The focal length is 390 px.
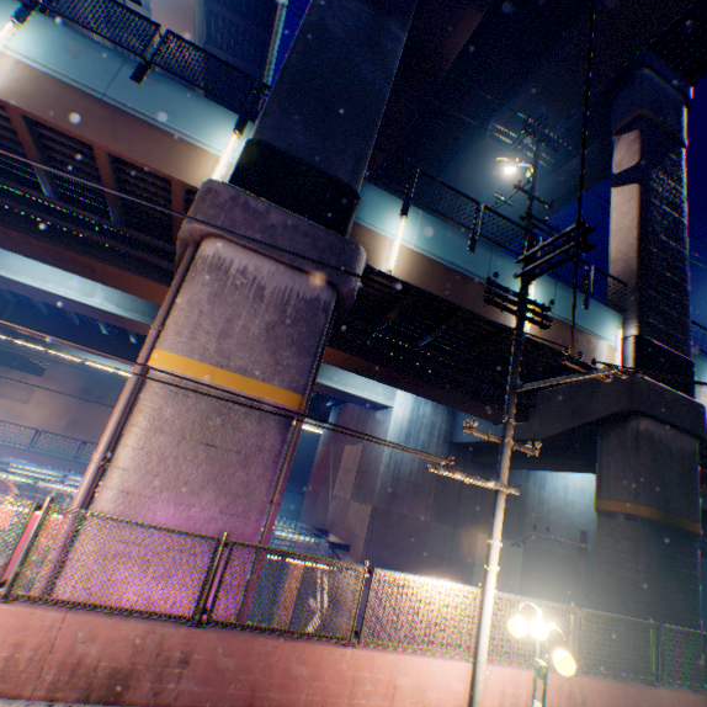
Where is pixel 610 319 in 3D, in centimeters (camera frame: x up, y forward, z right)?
(124, 1425, 947)

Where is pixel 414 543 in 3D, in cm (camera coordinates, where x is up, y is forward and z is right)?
(-920, 1892, 297)

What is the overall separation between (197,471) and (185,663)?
10.0 feet

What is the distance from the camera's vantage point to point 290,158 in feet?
33.0

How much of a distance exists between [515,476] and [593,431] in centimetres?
874

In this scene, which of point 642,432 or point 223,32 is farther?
point 223,32

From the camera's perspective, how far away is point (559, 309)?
13402mm

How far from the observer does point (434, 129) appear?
82.6ft

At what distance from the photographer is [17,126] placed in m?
9.34

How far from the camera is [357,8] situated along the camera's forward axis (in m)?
12.2

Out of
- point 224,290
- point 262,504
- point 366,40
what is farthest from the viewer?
point 366,40

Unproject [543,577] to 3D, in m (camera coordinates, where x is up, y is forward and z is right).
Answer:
(-12.15, 21.07, 10.36)

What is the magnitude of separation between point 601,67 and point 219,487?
23.7 metres

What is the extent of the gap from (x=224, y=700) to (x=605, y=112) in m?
26.8

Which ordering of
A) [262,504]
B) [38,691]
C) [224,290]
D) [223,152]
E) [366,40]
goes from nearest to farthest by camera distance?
[38,691] < [262,504] < [224,290] < [223,152] < [366,40]

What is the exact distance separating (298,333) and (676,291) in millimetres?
15247

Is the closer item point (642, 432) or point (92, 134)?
point (92, 134)

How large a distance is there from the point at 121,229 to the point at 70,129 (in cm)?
321

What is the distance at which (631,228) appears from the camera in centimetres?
1548

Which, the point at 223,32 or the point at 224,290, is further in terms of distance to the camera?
the point at 223,32

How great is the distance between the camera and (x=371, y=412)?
896 inches

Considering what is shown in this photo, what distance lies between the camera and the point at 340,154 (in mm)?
10721

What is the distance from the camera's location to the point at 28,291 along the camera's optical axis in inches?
659
